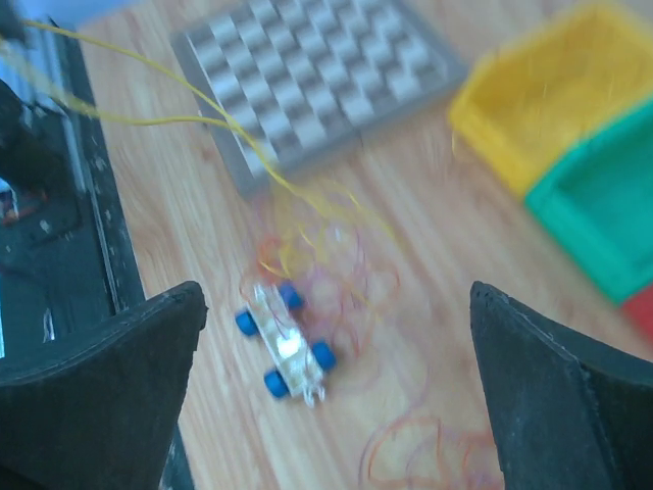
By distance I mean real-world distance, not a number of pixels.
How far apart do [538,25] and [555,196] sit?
0.268 meters

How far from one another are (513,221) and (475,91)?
13.3cm

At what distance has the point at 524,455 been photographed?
99 millimetres

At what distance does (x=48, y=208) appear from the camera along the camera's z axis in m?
0.537

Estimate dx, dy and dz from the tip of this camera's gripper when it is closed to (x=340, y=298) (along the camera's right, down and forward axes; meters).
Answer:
(0.012, 0.035, 0.279)

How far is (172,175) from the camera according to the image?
532mm

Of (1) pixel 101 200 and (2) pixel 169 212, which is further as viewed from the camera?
(1) pixel 101 200

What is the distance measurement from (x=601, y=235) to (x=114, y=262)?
51.5cm

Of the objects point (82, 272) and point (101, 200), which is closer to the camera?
point (82, 272)

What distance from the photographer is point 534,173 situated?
38.4 centimetres

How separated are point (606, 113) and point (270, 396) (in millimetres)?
445

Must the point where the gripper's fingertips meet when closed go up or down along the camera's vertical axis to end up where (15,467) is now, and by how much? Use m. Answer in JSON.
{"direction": "down", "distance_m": 0.017}

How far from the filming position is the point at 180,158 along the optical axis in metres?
0.540

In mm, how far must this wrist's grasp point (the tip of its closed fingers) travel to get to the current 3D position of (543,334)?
72

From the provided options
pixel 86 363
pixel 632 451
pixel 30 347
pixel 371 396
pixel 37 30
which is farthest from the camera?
pixel 37 30

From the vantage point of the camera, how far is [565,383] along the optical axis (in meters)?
0.079

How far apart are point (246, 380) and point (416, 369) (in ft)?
0.522

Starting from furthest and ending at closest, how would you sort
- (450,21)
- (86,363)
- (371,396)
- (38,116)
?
(38,116) > (450,21) > (371,396) > (86,363)

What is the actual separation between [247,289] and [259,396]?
0.106 meters

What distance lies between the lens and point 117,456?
0.099 metres

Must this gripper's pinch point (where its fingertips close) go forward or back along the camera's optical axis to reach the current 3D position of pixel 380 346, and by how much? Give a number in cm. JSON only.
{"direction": "forward", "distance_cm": 25.2}

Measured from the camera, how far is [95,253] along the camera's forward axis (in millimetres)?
506

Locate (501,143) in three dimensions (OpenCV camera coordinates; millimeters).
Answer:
(167, -97, 407)

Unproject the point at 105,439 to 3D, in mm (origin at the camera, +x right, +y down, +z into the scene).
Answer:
(-46, 41, 94)

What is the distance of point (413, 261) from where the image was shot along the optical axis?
0.427 metres

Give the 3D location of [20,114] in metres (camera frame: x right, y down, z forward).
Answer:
(-0.326, -0.139, 0.481)
